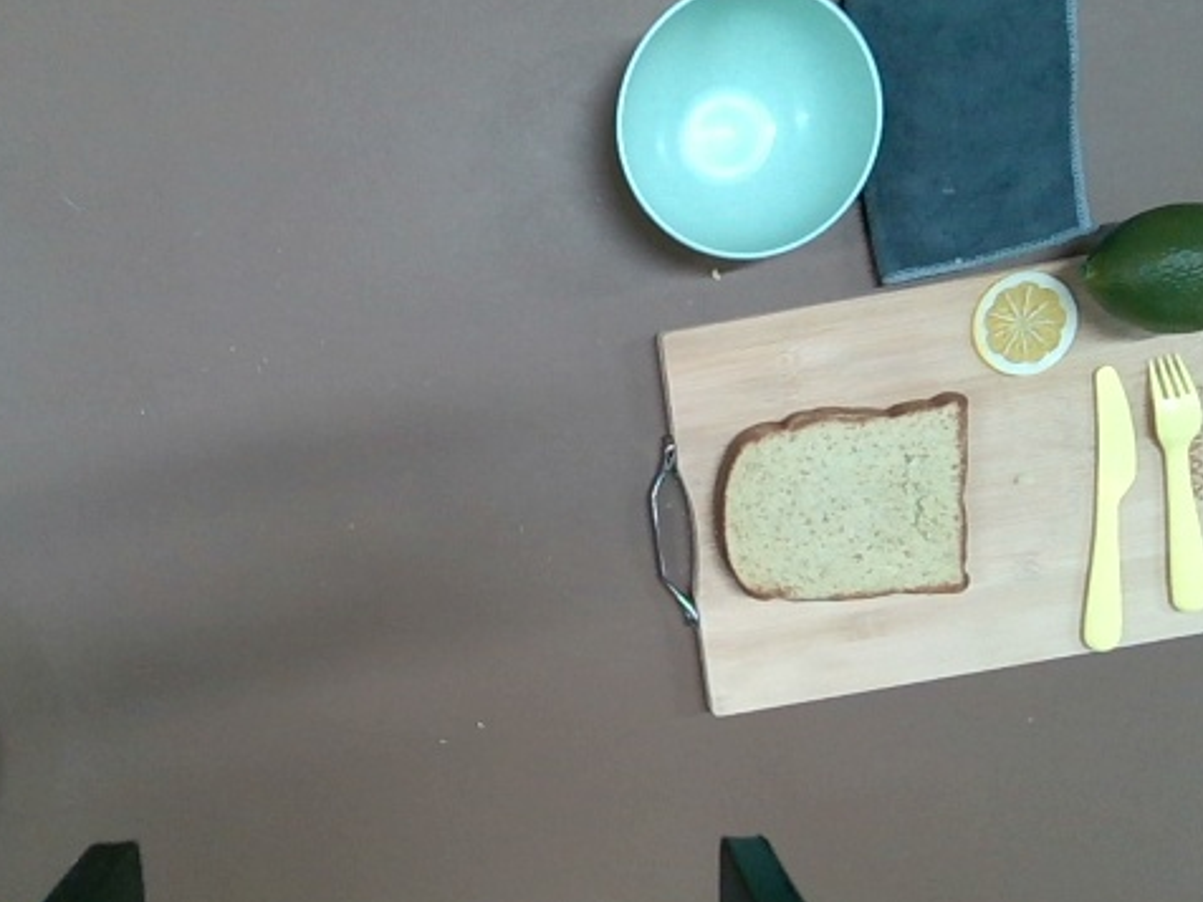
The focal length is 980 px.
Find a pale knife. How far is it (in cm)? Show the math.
Pixel: (1113, 418)
Edge pixels: (1104, 651), (1118, 375)
Apparent span = sqrt((1118 - 1104)**2 + (651 - 375)**2) = 276 px
Actual span ~ 16.7 cm
Depth = focal length * actual span / apparent span = 980 * 16.7 / 276 = 59.3 cm
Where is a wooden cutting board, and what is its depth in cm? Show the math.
Pixel: (883, 349)
Edge pixels: (933, 283), (998, 665)
Apparent span = sqrt((998 - 933)**2 + (665 - 283)**2) = 387 px
Actual span ~ 23.7 cm
Depth = focal length * actual span / apparent span = 980 * 23.7 / 387 = 60.0 cm
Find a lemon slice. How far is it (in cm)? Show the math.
Pixel: (1024, 329)
Edge pixels: (986, 361), (1063, 285)
Apparent span = sqrt((1063 - 986)**2 + (361 - 285)**2) = 108 px
Actual span ~ 5.8 cm
Depth = focal length * actual span / apparent span = 980 * 5.8 / 108 = 52.6 cm
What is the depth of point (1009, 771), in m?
0.622
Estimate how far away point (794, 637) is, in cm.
59.2
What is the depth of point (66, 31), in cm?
51.8
